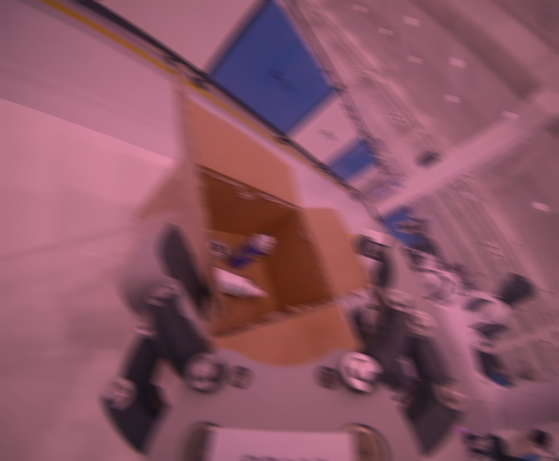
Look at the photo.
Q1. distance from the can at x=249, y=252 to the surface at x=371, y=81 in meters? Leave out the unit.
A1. 9.16

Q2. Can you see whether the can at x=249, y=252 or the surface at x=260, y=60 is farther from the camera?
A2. surface at x=260, y=60

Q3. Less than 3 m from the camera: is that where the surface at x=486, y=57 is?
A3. No.

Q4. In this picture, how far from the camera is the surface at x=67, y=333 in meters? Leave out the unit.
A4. 0.23

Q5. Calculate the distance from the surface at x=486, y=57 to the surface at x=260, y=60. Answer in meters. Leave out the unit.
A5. 8.08

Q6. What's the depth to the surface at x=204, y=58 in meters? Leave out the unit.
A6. 1.92

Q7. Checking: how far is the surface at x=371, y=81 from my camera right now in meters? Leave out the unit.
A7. 7.18

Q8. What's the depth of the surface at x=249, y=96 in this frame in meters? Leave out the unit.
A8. 2.46

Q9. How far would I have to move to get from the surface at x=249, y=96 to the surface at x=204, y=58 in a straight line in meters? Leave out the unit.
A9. 0.65

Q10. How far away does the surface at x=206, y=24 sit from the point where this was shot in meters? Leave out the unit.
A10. 1.69

